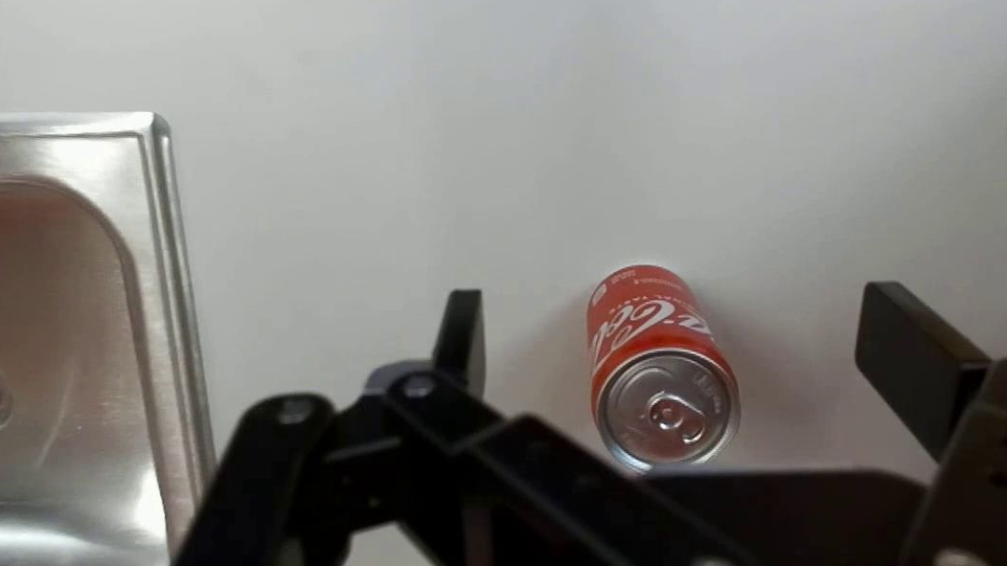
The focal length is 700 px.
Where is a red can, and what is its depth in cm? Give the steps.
Position in the image: (646, 319)
Opposite edges: (591, 370), (727, 363)
Size in the image = sqrt((727 - 591)**2 + (370 - 363)**2) = 136 px
Real size ~ 5.2 cm
Depth = focal length * real size / size in the image = 700 * 5.2 / 136 = 26.8 cm
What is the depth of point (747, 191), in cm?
34.8
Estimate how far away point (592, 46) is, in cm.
33.1
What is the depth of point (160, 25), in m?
0.33
